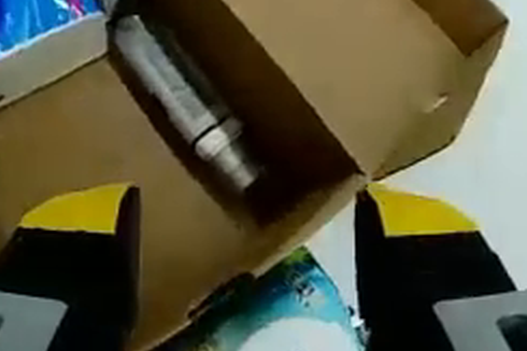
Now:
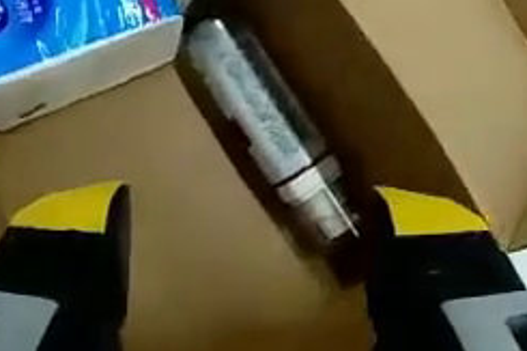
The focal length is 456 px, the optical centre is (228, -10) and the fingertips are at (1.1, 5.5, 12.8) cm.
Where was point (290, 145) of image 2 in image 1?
[198, 109]
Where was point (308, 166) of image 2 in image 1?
[214, 126]
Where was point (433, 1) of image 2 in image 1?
out of view
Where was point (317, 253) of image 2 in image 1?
[235, 201]
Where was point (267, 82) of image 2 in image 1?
[175, 60]
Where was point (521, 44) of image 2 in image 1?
[415, 14]
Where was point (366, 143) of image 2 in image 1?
[258, 105]
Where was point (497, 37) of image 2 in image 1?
[388, 9]
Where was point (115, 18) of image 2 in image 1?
[50, 16]
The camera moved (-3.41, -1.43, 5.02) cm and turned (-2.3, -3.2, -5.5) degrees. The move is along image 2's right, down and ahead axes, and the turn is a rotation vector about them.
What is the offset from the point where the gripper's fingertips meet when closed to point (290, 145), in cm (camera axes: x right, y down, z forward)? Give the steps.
Match in image 1: (198, 109)
Lens distortion: small
With the camera's turn undone = (198, 109) rotated by (2.3, 3.2, 5.5) degrees = (213, 87)
Parallax in x = 213 − 290 = -77 px
Pixels from centre = 213 − 228 = -15 px
Depth = (focal length × move right − pixels from centre × move ahead) ÷ parallax = (456 × (-3.41) − (-15) × 5.02) ÷ (-77) = (-1554.96 − (-75.3)) ÷ (-77) = -1479.66 ÷ (-77) = 19.2 cm
Right of the camera ≈ 2.7 cm
Down from the camera ≈ 6.8 cm
From the fingertips = (right, down, depth) − fingertips = (2.7, 6.8, 19.2) − (1.1, 5.5, 12.8) = (1.6, 1.3, 6.4) cm
Would the fingertips close on that exact spot? no
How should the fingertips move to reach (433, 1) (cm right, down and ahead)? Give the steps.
Match in image 1: out of view, so can't triangulate
Depth ≈ 18.8 cm
Right of the camera ≈ 9.1 cm
Down from the camera ≈ 0.5 cm
From the fingertips = (right, down, depth) − fingertips = (9.1, 0.5, 18.8) − (1.1, 5.5, 12.8) = (8.0, -5.0, 6.0) cm
Would the fingertips close on that exact spot? no
